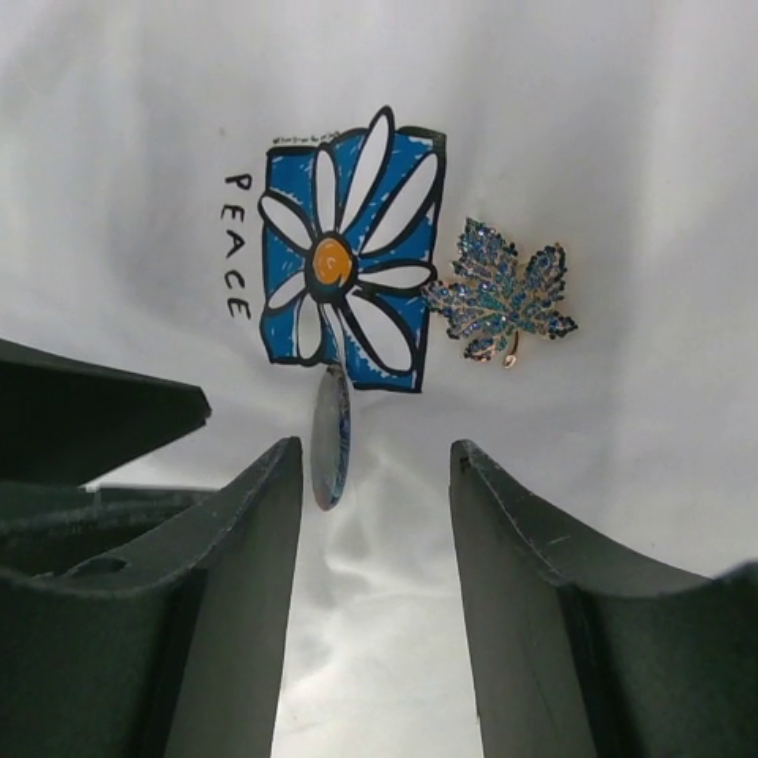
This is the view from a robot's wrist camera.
<question>gripper left of the garment @ (62, 142)?</question>
<answer>no</answer>
<question>Which direction, right or left, takes the gripper farther from the glittery leaf-shaped pin?</question>
<answer>left</answer>
